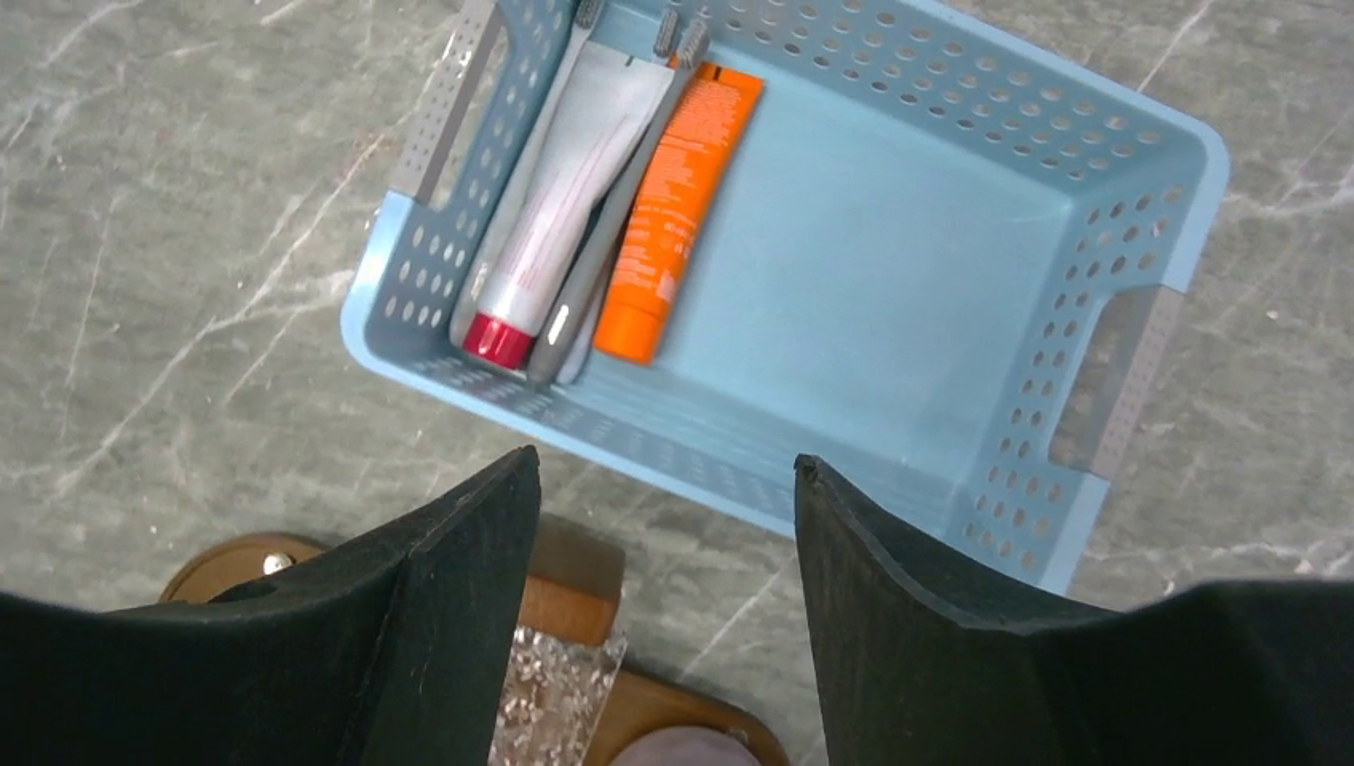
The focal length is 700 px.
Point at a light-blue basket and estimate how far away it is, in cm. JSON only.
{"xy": [894, 240], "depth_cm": 34.6}
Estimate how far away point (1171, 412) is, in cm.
35.8
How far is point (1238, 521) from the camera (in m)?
0.361
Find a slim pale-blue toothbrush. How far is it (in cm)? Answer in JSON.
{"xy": [615, 200], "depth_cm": 32.2}
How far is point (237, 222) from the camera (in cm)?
33.2
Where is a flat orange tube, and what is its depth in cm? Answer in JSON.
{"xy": [679, 208], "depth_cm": 31.6}
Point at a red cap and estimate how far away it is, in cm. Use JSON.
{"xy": [498, 340], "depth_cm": 30.7}
